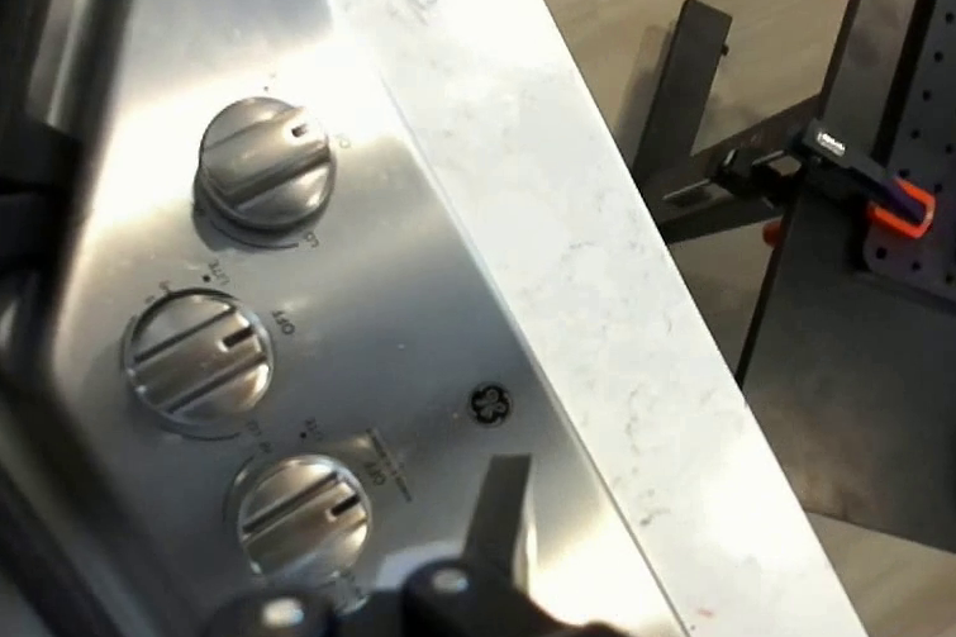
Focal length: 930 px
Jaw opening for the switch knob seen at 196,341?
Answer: 0.043 meters
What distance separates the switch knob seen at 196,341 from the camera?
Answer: 0.280 meters
